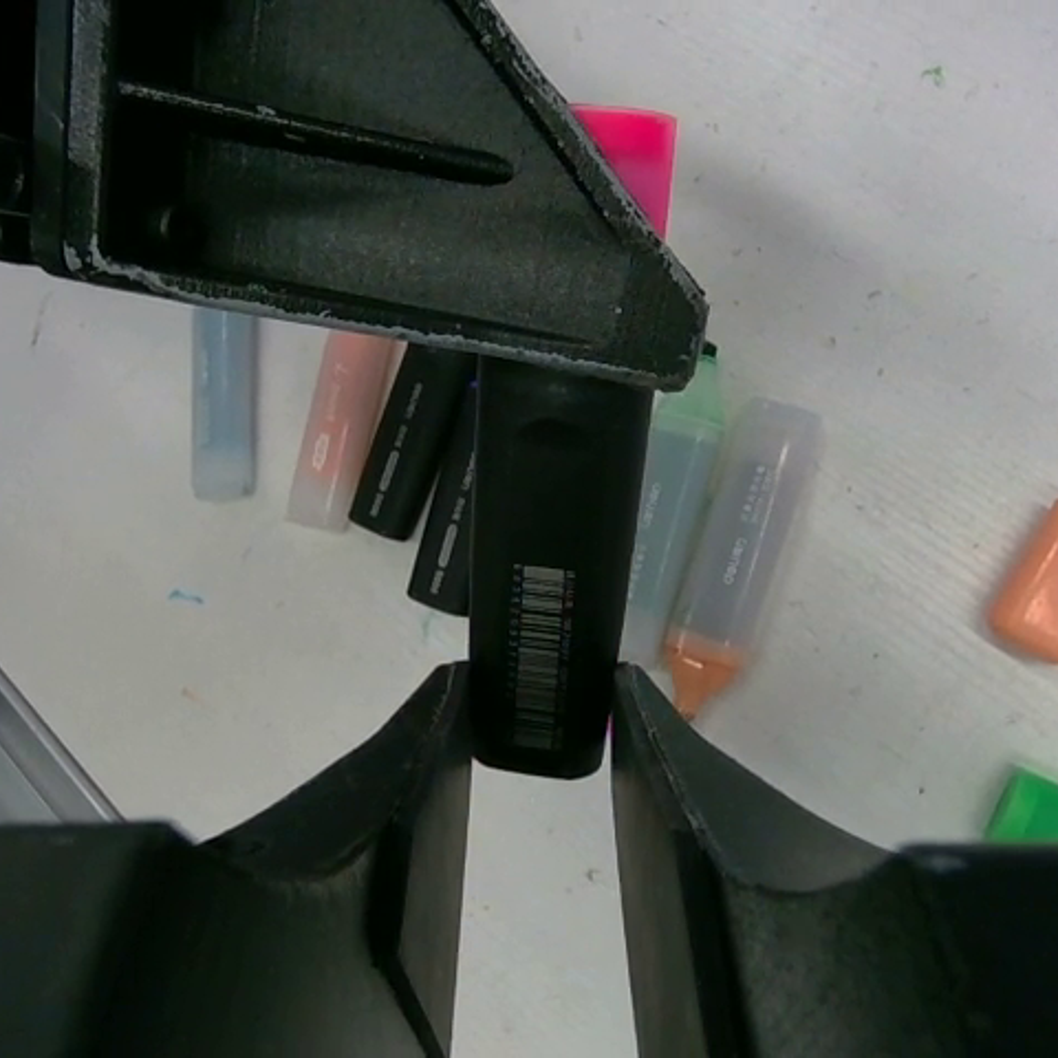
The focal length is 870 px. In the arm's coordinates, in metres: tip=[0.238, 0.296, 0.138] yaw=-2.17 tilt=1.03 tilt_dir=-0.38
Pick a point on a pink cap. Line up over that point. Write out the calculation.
Pink cap: at (635, 142)
Where the gripper would land: (540, 647)
Gap right in the picture ≈ 0.026 m
Gap up in the picture ≈ 0.069 m
Picture right, in the arm's axes = (cos(yaw), sin(yaw)) = (cos(-2.17), sin(-2.17)) = (-0.564, -0.826)
Picture up, in the arm's axes = (-sin(yaw), cos(yaw)) = (0.826, -0.564)
Move = gap right * picture right + gap up * picture up = 0.026 * (-0.564, -0.826) + 0.069 * (0.826, -0.564) = (0.042, -0.060) m
Goal = tip + move = (0.238, 0.296) + (0.042, -0.060) = (0.280, 0.236) m
Length of the move = sqrt(0.042^2 + (-0.060)^2) = 0.073 m
Lined up already (within 0.02 m)? 0.073 >= 0.02, so no
